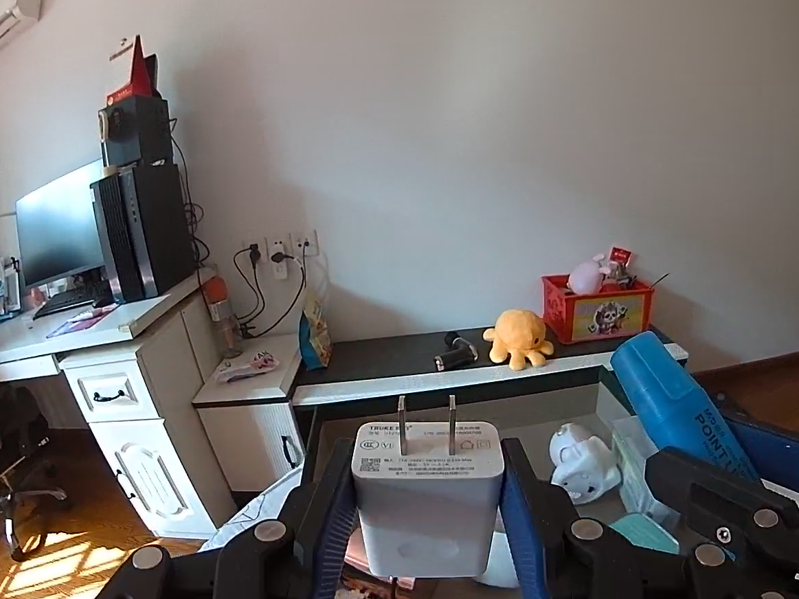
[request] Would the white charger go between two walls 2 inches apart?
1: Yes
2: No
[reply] 1: Yes
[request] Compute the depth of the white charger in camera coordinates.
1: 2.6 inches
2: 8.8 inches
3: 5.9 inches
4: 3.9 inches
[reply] 4: 3.9 inches
